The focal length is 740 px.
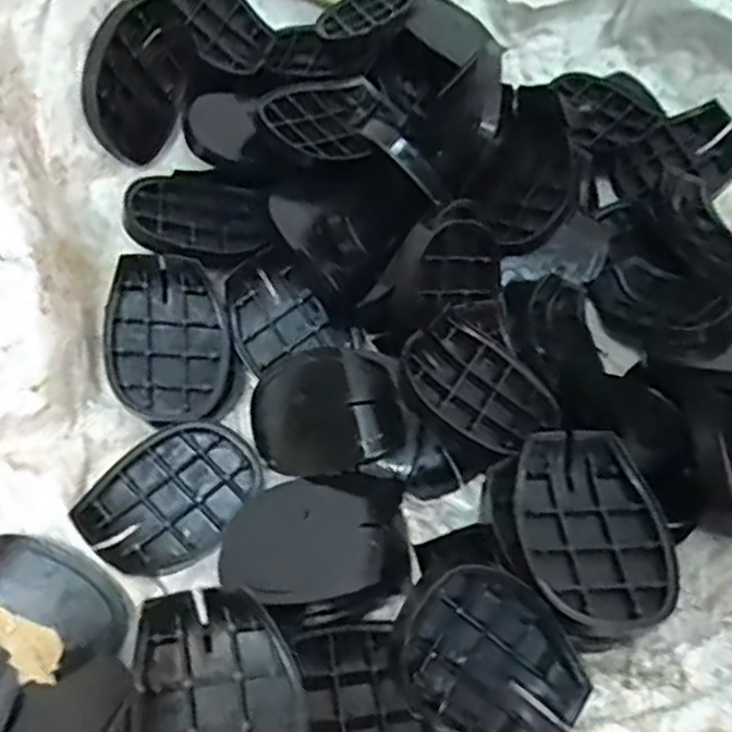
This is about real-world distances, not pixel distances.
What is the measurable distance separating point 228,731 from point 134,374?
263 mm

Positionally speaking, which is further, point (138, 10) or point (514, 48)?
point (514, 48)

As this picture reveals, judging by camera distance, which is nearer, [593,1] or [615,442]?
[615,442]

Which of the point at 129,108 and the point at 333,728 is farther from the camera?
the point at 129,108

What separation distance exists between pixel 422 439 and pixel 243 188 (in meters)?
0.263

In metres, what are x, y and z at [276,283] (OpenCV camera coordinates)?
(-0.072, -0.066, 0.587)

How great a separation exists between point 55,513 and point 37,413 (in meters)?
0.078

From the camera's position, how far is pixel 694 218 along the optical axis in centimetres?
66.3

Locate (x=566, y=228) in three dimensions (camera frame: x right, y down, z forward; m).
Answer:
(0.175, -0.120, 0.643)

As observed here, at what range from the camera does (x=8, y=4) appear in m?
0.532

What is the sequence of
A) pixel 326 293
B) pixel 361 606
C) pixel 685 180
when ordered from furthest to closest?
pixel 685 180 > pixel 326 293 > pixel 361 606

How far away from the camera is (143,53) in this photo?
628mm

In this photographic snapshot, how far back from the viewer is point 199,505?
1.737 feet

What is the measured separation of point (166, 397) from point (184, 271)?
0.097 metres

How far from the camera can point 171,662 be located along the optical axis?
401mm

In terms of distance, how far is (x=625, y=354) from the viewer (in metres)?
0.633

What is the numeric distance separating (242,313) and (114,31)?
255 mm

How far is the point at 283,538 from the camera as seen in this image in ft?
1.599

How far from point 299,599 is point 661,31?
71.8cm

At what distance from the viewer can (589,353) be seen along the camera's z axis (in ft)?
2.022

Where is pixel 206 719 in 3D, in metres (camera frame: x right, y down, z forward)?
(-0.085, 0.189, 0.394)

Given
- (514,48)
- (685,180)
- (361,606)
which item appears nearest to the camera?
(361,606)

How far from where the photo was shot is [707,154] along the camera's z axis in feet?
2.387
